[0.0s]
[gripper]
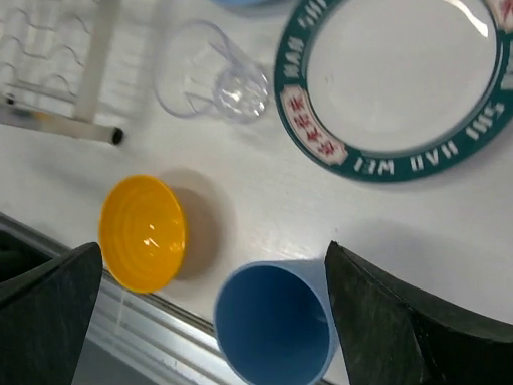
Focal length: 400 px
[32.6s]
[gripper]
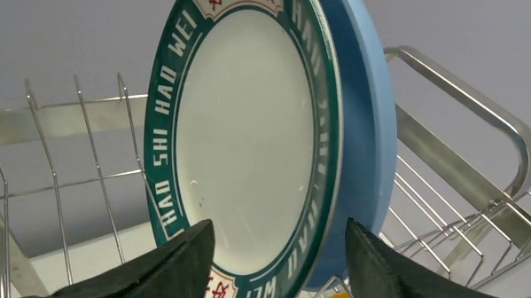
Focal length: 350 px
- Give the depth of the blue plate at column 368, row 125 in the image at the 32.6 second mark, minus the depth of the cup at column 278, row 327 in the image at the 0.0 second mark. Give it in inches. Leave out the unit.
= -8
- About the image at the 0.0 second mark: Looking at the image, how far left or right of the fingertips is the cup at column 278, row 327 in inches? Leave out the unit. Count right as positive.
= 2
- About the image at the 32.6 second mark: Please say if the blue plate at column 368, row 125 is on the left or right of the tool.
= right
